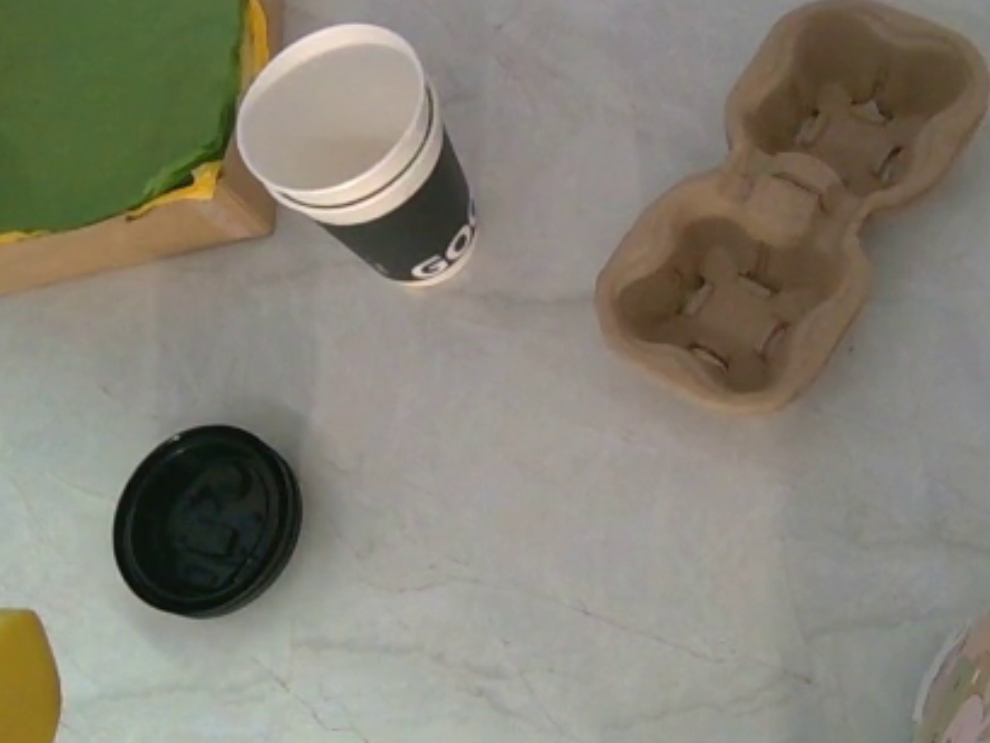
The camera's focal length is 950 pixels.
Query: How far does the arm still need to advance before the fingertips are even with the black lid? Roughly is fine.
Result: Approximately 30 centimeters.
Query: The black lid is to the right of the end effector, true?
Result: Nope.
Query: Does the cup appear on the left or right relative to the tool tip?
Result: Left.
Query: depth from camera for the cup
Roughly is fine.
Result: Approximately 44 centimeters.
